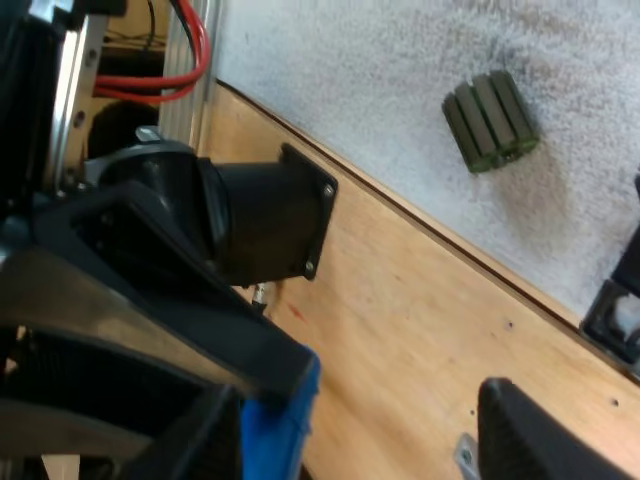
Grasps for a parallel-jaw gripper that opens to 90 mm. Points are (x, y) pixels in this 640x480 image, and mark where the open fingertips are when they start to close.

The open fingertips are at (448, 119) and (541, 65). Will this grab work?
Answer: Yes

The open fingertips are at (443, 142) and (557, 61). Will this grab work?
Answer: Yes

